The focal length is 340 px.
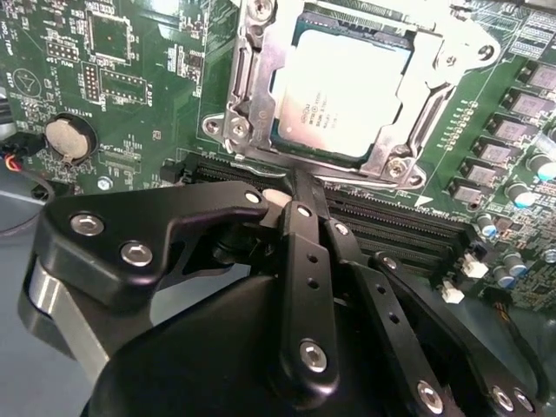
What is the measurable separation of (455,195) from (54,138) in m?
0.19

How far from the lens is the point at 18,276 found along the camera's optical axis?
149 mm

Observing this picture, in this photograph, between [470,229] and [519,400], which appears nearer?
[519,400]

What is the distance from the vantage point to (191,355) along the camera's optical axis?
0.199 ft

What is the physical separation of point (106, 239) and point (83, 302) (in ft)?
0.04

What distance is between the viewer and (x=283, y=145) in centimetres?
14.9

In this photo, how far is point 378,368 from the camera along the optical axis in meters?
0.07

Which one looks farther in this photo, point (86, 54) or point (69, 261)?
point (86, 54)

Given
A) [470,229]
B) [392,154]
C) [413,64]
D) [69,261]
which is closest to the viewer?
[69,261]

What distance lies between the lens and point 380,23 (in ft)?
0.39

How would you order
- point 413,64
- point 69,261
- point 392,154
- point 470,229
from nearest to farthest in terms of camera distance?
point 69,261 < point 413,64 < point 392,154 < point 470,229

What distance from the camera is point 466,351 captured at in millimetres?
88

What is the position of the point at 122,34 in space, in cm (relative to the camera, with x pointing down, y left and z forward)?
(-6.9, 6.2, 13.6)

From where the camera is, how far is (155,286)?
0.228ft

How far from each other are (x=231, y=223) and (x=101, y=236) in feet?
0.13

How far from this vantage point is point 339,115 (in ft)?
0.45

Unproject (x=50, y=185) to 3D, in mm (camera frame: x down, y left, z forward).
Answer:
(-11, 114, 172)

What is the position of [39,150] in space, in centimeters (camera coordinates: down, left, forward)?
(-2.8, 11.7, 16.8)

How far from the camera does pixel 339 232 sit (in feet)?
0.41

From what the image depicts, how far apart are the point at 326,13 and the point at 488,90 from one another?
0.07 m

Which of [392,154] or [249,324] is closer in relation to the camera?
[249,324]

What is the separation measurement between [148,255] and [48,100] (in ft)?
0.43
